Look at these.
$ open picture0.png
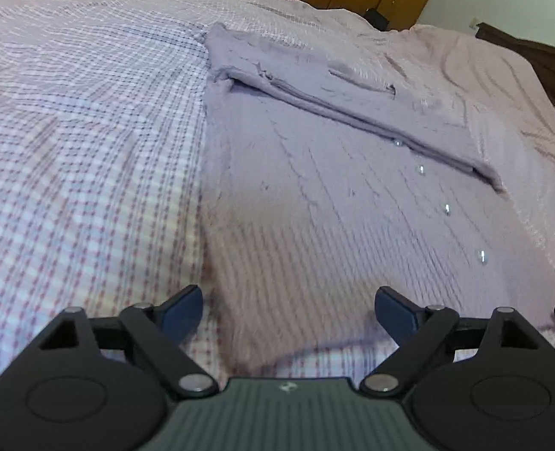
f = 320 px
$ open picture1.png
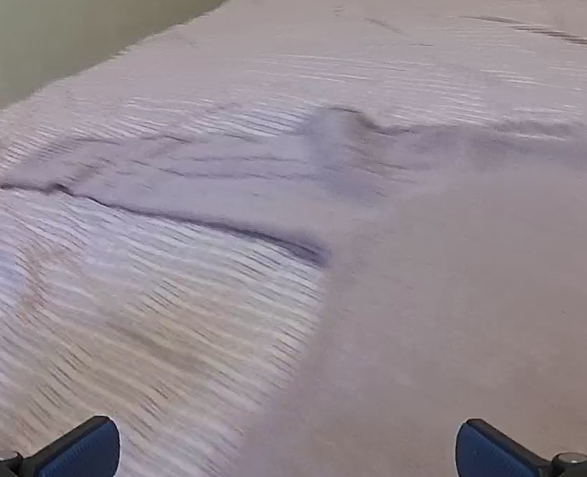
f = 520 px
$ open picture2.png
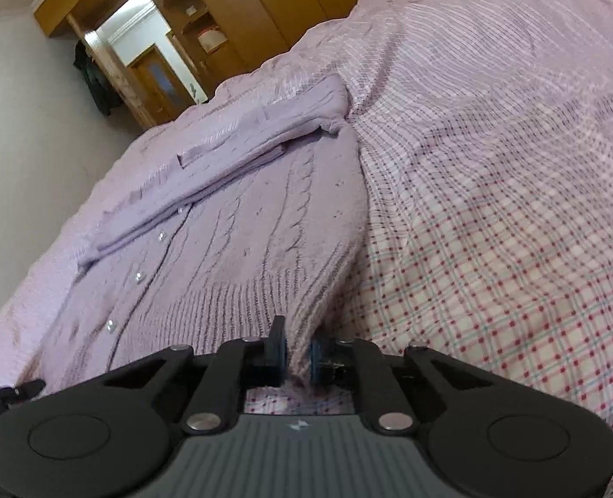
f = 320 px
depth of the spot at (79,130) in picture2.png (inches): 92.0
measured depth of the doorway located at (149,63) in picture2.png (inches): 219.8
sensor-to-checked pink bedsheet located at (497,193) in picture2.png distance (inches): 5.9
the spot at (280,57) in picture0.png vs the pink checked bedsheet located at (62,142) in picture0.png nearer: pink checked bedsheet located at (62,142) in picture0.png
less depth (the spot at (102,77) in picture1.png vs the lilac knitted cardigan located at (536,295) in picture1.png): lilac knitted cardigan located at (536,295) in picture1.png
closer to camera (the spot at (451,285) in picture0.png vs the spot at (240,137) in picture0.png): spot at (451,285) in picture0.png
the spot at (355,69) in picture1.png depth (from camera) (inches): 26.3
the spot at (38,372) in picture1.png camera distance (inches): 11.0
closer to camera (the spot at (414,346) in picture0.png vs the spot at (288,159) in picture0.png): spot at (414,346) in picture0.png
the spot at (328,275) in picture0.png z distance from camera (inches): 6.6
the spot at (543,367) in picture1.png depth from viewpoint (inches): 9.9
